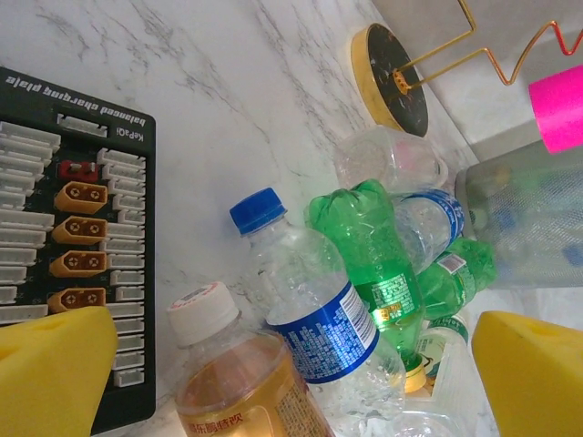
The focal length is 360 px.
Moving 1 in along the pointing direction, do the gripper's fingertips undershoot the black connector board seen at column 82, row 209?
yes
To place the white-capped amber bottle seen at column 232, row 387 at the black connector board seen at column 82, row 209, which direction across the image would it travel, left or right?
left
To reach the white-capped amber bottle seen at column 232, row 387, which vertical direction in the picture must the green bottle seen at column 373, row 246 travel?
down
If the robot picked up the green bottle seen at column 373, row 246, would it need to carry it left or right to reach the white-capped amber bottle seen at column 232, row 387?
left
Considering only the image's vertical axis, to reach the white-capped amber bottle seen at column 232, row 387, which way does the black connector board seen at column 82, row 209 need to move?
down
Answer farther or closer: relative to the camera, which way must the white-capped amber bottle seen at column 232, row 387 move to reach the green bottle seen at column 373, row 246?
farther
